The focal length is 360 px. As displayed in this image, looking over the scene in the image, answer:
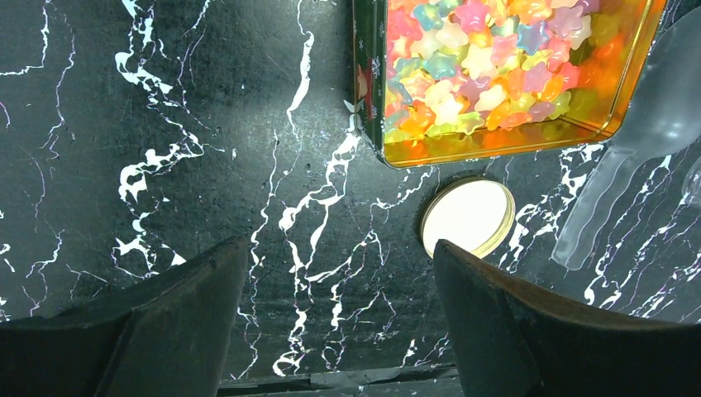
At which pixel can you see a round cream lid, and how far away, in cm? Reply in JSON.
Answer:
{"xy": [467, 217], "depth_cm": 30.8}

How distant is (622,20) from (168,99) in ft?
0.938

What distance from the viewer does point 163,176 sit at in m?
0.233

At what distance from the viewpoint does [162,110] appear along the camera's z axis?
0.213 metres

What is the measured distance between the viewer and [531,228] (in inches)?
13.36

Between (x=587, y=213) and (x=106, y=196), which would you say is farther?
(x=587, y=213)

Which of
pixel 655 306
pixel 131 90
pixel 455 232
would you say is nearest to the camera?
pixel 131 90

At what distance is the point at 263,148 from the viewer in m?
0.240

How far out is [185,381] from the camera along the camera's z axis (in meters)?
0.094

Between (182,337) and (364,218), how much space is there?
20.5 cm

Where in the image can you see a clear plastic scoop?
[653, 116]

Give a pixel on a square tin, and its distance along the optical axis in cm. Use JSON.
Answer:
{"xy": [369, 91], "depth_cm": 20.1}

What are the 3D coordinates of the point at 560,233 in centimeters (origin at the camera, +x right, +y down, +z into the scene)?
(21.6, 3.1, 35.2)

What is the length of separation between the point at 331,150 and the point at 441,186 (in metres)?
0.100

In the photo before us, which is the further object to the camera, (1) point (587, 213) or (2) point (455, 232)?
(1) point (587, 213)

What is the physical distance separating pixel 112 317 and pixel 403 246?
0.264 metres

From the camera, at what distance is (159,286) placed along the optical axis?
3.55 inches

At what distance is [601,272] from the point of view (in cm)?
40.2

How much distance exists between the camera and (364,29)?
19.4 cm

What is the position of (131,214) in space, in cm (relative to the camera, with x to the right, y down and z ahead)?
(-14.4, 0.9, 24.0)
